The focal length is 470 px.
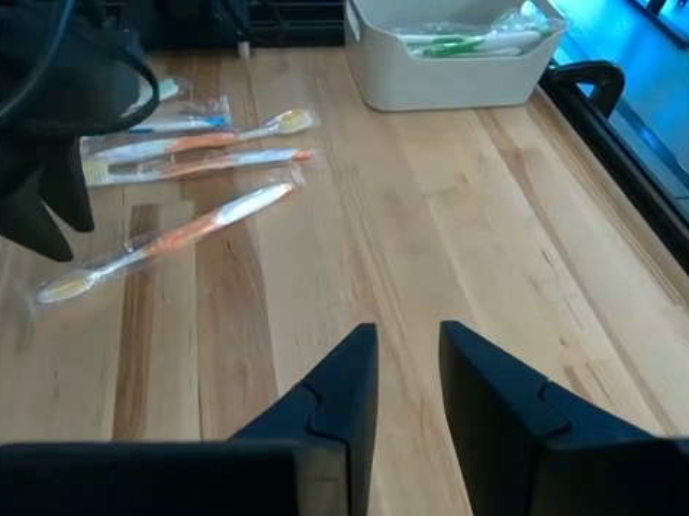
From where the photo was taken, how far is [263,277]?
322 mm

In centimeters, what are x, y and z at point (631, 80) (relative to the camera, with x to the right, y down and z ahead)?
(141.2, -87.5, 221.4)

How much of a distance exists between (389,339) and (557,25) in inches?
13.34

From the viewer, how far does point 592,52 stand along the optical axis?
7.765ft

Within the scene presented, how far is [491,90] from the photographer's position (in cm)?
44.8

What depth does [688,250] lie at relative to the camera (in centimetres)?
35.1

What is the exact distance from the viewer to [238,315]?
303 mm

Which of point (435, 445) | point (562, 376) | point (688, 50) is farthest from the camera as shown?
point (688, 50)

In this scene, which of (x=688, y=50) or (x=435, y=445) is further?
(x=688, y=50)

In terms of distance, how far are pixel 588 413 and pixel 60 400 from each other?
11.10 inches

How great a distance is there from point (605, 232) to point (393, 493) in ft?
0.876

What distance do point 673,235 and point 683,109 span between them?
226.8cm

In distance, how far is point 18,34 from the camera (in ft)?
0.693

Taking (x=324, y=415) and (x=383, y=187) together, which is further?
(x=383, y=187)

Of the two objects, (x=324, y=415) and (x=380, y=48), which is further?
(x=380, y=48)

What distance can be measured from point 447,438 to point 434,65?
313 millimetres

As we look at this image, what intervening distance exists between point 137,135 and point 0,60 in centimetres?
18.7

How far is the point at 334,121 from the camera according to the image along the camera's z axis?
0.435 meters

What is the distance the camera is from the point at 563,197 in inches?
15.42

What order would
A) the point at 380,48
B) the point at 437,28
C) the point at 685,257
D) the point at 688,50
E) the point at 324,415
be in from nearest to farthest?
the point at 324,415, the point at 685,257, the point at 380,48, the point at 437,28, the point at 688,50

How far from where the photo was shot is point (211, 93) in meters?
0.447

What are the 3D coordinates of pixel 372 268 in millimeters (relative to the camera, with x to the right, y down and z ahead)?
(20, 8, 333)

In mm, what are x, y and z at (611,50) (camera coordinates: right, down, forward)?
(1422, -1111, 2405)
